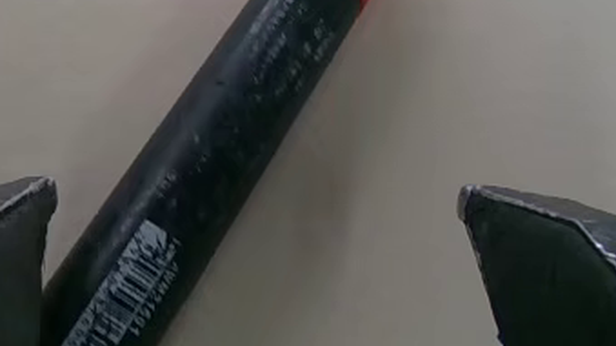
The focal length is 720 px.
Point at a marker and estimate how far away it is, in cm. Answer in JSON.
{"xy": [124, 281], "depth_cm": 10.6}
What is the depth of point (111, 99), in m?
0.131
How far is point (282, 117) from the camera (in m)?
0.123
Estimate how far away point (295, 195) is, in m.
0.131
